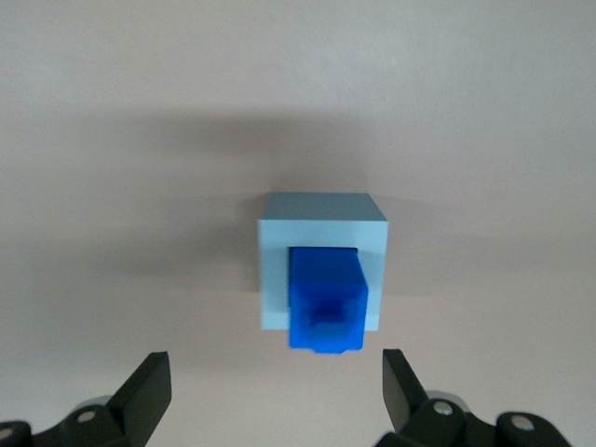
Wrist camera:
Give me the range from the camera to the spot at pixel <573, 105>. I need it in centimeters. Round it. 30 cm
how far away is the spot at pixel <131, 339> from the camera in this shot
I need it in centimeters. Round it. 38 cm
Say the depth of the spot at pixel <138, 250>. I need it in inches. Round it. 14 in
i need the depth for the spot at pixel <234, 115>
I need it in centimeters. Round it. 30 cm
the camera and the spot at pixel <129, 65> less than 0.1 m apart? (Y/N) N
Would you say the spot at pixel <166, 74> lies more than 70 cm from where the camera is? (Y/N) N
